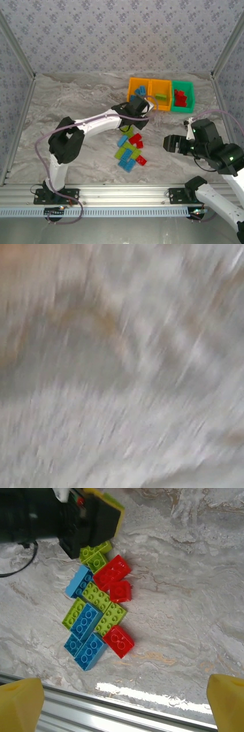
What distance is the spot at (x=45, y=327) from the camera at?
18.8 cm
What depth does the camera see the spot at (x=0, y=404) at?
17.8 cm
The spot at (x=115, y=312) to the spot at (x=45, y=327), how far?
3.0 cm
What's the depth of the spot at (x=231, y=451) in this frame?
18.3 cm
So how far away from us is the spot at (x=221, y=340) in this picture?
19.4 cm
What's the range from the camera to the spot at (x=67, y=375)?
18.4 cm
